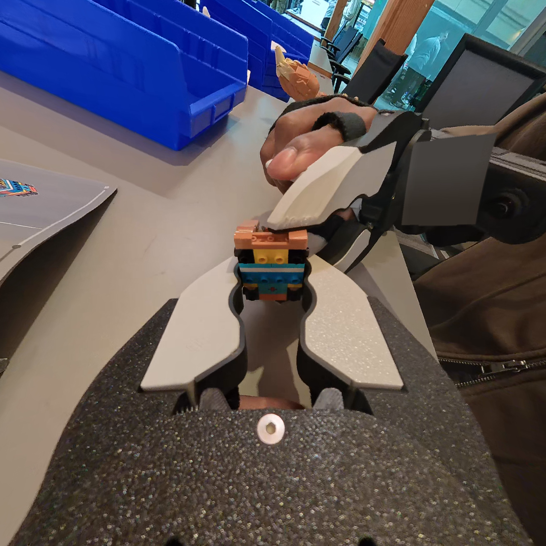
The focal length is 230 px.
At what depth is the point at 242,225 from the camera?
109mm

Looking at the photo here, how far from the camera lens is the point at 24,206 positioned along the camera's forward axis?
0.509 ft

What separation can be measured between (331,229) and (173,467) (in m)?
0.164

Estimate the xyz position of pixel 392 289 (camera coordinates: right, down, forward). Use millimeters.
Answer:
(142, 19, 272)

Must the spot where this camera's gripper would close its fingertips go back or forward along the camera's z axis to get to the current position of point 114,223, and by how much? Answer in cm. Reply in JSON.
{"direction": "forward", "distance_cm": 5.1}

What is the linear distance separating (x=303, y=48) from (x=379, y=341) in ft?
3.268

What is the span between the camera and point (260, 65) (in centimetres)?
64.1

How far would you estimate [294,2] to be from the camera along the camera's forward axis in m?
4.128

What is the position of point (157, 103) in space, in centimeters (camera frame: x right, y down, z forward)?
(-12.4, -18.2, 24.6)

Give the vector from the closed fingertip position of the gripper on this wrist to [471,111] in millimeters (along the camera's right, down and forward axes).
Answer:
(596, -474, 543)

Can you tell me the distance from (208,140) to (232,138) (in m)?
0.045

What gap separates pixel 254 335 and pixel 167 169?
0.215 m

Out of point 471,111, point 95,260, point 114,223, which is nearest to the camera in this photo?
point 95,260

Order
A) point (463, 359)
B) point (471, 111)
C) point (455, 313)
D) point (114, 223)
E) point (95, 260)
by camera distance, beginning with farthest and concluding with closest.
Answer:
point (471, 111) > point (455, 313) > point (463, 359) > point (114, 223) > point (95, 260)

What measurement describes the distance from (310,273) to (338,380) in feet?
0.173

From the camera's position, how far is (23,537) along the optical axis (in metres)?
0.040

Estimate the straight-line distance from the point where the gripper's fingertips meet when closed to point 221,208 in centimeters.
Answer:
13.7

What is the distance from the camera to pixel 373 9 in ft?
12.447

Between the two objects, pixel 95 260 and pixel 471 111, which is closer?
pixel 95 260

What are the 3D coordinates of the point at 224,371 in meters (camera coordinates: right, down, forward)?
(-0.015, 0.030, 0.069)

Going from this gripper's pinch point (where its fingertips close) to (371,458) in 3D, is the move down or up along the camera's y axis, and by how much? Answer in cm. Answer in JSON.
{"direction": "down", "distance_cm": 4.6}

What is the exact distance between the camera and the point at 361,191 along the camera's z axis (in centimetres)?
12.4

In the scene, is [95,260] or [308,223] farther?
[95,260]

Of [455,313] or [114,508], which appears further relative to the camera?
[455,313]

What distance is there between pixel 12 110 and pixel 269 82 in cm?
63.3

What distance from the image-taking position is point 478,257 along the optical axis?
0.840 ft

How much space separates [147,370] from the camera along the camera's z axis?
6.6 centimetres
